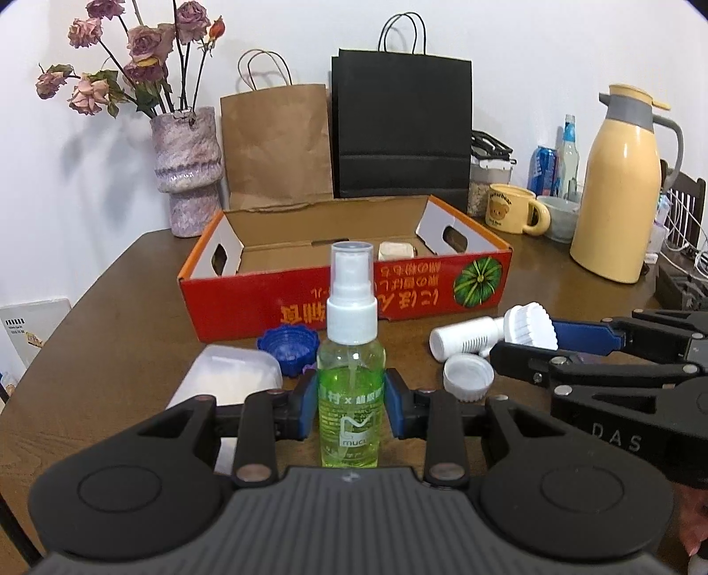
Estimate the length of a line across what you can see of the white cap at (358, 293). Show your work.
Actual size ≈ 1.8 cm
Opposite edges: (329, 293), (374, 293)
Apparent size = 374 − 329 = 45 px
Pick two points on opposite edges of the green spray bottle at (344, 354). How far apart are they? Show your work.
Actual size ≈ 2.9 cm
Opposite edges: (317, 354), (385, 354)
Apparent size = 385 − 317 = 68 px
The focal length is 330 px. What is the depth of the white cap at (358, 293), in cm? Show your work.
Depth = focal length × actual size ÷ apparent size = 330 × 1.8 ÷ 45 = 13.2 cm
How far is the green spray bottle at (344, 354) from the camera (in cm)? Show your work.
Depth = focal length × actual size ÷ apparent size = 330 × 2.9 ÷ 68 = 14.1 cm
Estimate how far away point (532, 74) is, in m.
0.589
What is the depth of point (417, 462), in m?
0.194
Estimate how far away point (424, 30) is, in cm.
52.2
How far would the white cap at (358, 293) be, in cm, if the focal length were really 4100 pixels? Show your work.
Depth = focal length × actual size ÷ apparent size = 4100 × 1.8 ÷ 45 = 164.0 cm
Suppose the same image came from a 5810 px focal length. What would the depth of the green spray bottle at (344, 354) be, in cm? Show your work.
Depth = focal length × actual size ÷ apparent size = 5810 × 2.9 ÷ 68 = 247.8 cm
